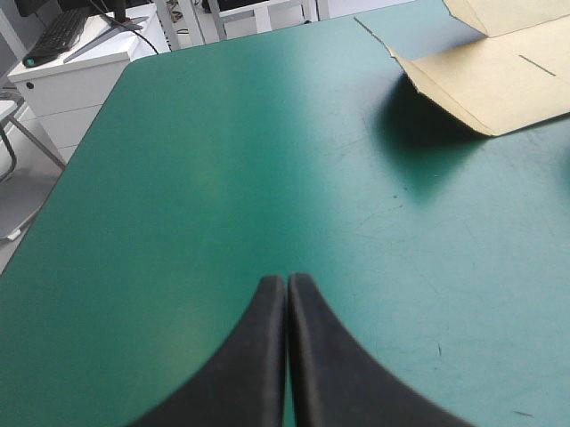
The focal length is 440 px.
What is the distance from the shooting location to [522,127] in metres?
0.399

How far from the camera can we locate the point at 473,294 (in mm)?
286

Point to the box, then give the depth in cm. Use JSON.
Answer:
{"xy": [498, 76], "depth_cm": 46.6}

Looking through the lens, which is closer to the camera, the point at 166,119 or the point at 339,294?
the point at 339,294

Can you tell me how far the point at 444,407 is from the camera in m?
0.240

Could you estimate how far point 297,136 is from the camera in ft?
1.504

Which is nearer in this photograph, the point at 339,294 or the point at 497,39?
the point at 339,294

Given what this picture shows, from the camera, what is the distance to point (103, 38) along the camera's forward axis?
150.3 centimetres

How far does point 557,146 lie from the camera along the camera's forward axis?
373mm

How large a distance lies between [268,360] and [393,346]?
0.216 meters

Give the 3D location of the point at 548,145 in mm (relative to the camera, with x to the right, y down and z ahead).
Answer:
(225, -39, 377)

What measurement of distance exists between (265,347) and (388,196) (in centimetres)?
30.2

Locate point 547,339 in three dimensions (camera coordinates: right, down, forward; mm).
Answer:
(153, 85, 256)

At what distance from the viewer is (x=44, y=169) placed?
6.745 ft

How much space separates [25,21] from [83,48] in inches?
14.94

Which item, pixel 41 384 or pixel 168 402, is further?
pixel 41 384

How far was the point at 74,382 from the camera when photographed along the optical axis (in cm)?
29.4

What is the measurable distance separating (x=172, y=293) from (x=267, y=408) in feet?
0.946
